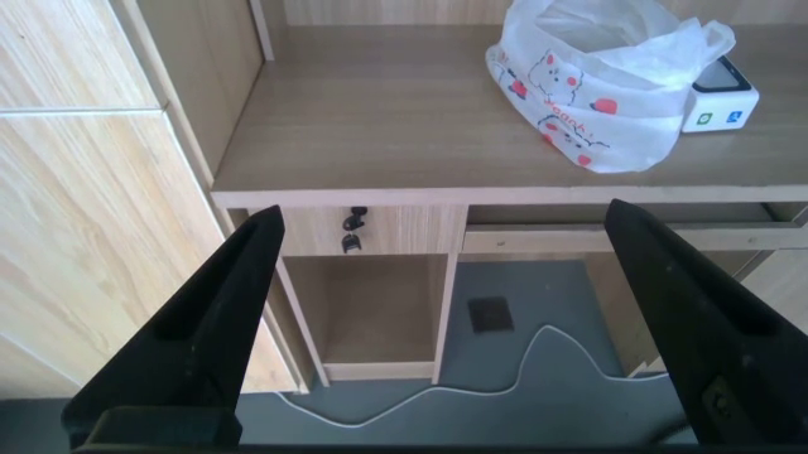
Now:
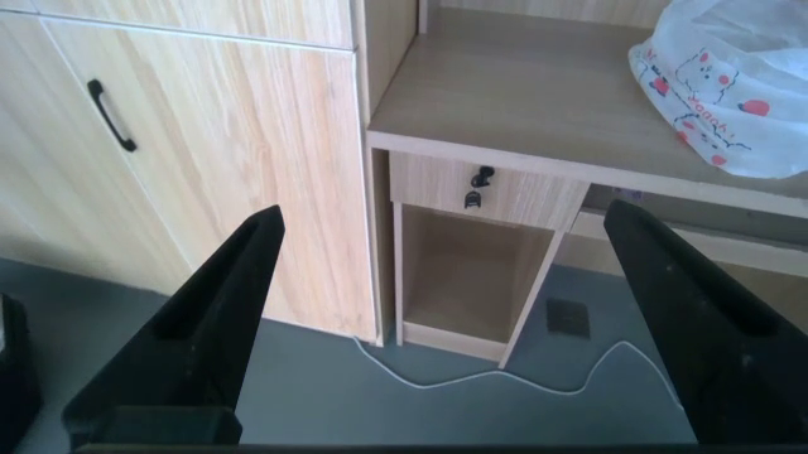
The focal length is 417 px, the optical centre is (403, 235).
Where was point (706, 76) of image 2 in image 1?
[555, 78]
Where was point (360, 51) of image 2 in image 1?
[173, 106]
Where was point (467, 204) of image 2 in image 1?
[346, 248]
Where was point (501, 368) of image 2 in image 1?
[435, 384]
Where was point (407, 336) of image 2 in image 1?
[332, 376]
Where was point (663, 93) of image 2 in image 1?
[523, 96]
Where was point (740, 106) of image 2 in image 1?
[592, 106]
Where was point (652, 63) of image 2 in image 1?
[507, 66]
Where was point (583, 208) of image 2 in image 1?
[470, 227]
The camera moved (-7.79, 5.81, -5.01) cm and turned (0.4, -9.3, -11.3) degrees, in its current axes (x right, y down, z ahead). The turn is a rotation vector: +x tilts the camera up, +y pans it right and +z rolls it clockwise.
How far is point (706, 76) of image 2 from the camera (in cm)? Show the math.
In image 1: (555, 78)
Lens distortion: small
Without the rotation = (555, 78) rotated by (-0.4, 9.3, 11.3) degrees = (667, 111)
Disparity in x = 667 - 706 = -39 px
Pixels from centre = 667 - 403 = 264 px
Depth = (focal length · move right - pixels from centre · move ahead) / disparity = (417 · (-7.79) - 264 · (-5.01)) / (-39) = (-3248.43 - (-1322.64)) / (-39) = -1925.79 / (-39) = 49.4 cm
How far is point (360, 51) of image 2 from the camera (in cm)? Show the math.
In image 1: (173, 106)
Lens distortion: small
Without the rotation = (173, 106) rotated by (-0.4, 9.3, 11.3) degrees = (281, 84)
Disparity in x = 281 - 360 = -79 px
Pixels from centre = 281 - 403 = -122 px
Depth = (focal length · move right - pixels from centre · move ahead) / disparity = (417 · (-7.79) - (-122) · (-5.01)) / (-79) = (-3248.43 - 611.22) / (-79) = -3859.65 / (-79) = 48.9 cm
